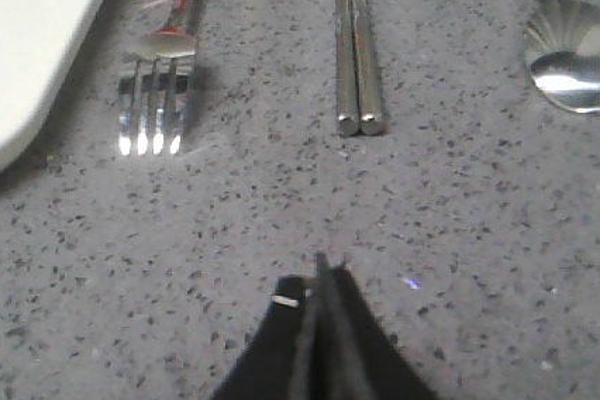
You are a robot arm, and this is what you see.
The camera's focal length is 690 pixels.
> Copying the photo's arrangement of the silver fork located at [158, 86] and the spoon located at [583, 58] onto a shelf, which side would the spoon located at [583, 58] occupy, left or right?
right
> After swapping the positions of the spoon located at [583, 58] and the silver fork located at [158, 86] in an editor, which side of the silver fork located at [158, 86] is the spoon located at [583, 58] on, left or right?
left
